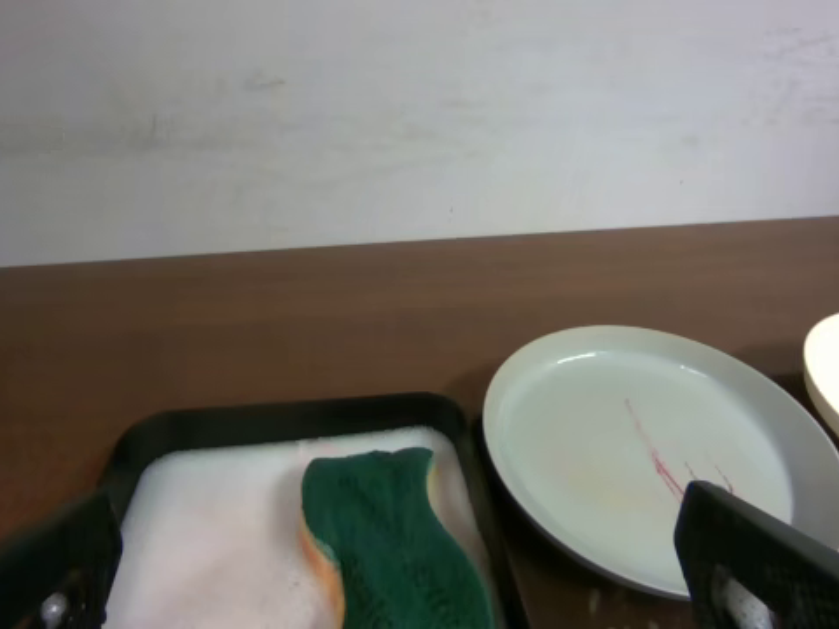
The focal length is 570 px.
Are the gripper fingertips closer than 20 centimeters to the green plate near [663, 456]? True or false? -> False.
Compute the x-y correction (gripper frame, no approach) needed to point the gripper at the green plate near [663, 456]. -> Right by 15.0 centimeters / down by 14.3 centimeters.
